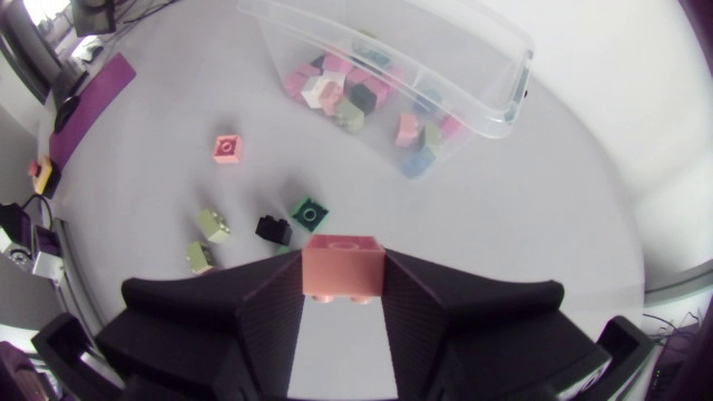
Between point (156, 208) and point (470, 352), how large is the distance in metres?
0.379

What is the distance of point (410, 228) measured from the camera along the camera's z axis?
0.948 ft

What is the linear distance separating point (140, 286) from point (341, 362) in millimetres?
257

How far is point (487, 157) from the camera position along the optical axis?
1.087 feet

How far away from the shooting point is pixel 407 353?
0.208 ft

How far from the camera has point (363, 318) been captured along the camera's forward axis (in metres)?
0.250

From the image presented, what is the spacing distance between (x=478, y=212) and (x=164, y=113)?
20.23 inches

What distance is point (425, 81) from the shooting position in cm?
14.8

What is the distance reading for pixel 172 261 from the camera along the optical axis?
258 mm

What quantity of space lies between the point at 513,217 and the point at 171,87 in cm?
60.9

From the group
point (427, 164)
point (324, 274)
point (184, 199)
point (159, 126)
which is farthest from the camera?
point (159, 126)

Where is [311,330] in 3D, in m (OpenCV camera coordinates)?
(-0.038, 0.155, 0.243)

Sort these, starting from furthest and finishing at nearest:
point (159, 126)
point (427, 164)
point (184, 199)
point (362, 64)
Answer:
point (159, 126) → point (184, 199) → point (427, 164) → point (362, 64)

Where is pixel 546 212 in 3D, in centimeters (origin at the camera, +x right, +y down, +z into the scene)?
(31.2, 3.8, 30.4)

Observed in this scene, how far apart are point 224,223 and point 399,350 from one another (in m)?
0.259

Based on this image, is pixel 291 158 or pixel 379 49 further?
pixel 291 158

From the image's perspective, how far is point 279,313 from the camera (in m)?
0.066

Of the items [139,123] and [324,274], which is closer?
[324,274]

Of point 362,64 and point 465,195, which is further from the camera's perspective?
point 465,195

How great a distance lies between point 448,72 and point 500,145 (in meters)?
0.142

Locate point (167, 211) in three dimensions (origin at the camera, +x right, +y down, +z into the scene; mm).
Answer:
(-242, 32, 281)

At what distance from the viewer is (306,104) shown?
330 mm

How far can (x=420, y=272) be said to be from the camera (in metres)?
0.068
